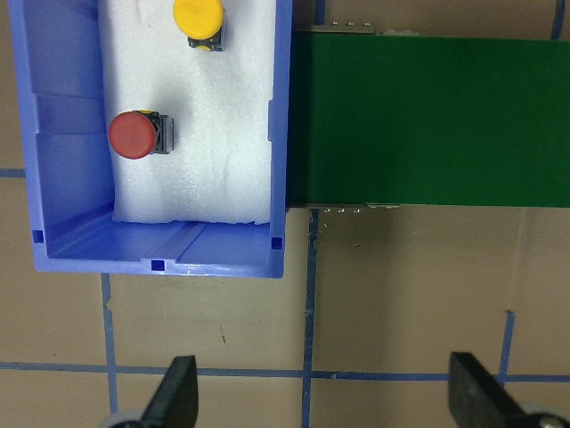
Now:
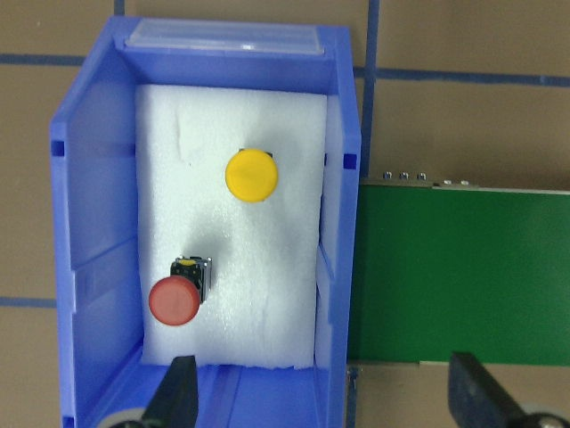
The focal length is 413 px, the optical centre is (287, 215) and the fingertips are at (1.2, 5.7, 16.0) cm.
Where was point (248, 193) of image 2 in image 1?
[196, 28]
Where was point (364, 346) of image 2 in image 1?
[314, 191]
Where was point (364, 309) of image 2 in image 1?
[312, 156]
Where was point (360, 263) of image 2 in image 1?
[307, 106]
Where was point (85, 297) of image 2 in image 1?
[49, 126]
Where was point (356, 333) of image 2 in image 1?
[306, 177]
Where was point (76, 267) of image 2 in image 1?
[36, 92]
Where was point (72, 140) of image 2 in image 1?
out of view
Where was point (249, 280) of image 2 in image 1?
[210, 139]
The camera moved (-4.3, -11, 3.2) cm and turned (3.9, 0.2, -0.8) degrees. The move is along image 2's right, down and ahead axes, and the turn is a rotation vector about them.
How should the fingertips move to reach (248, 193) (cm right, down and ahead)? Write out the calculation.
Same point in image 1: (196, 28)
Lens distortion: small
Corrected for the turn = (196, 28) rotated by (-3.9, -0.2, 0.8) degrees = (199, 60)
Disparity in y = 60 − 193 = -133 px
Pixels from centre = 60 − 215 = -155 px
Depth = (focal length × move down − pixels from centre × move ahead) ÷ disparity = (413 × (-11) − (-155) × 3.2) ÷ (-133) = (-4543 − (-496)) ÷ (-133) = -4047 ÷ (-133) = 30.4 cm
Right of the camera = (x − centre x) × depth ÷ focal length = (248 − 287) × 30.4 ÷ 413 = -2.9 cm
Down from the camera = (y − centre y) × depth ÷ focal length = (193 − 215) × 30.4 ÷ 413 = -1.6 cm
From the fingertips = (right, down, depth) − fingertips = (-2.9, -1.6, 30.4) − (1.2, 5.7, 16.0) = (-4.1, -7.3, 14.4) cm
Between the fingers? no
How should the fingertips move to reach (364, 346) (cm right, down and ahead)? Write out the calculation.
Same point in image 1: (314, 191)
Lens distortion: small
Corrected for the turn = (314, 191) rotated by (-3.9, -0.2, 0.8) degrees = (313, 220)
Disparity in y = 220 − 346 = -126 px
Pixels from centre = 220 − 215 = 5 px
Depth = (focal length × move down − pixels from centre × move ahead) ÷ disparity = (413 × (-11) − 5 × 3.2) ÷ (-126) = (-4543 − 16) ÷ (-126) = -4559 ÷ (-126) = 36.2 cm
Right of the camera = (x − centre x) × depth ÷ focal length = (364 − 287) × 36.2 ÷ 413 = 6.7 cm
Down from the camera = (y − centre y) × depth ÷ focal length = (346 − 215) × 36.2 ÷ 413 = 11.5 cm
From the fingertips = (right, down, depth) − fingertips = (6.7, 11.5, 36.2) − (1.2, 5.7, 16.0) = (5.5, 5.8, 20.2) cm
Between the fingers? no
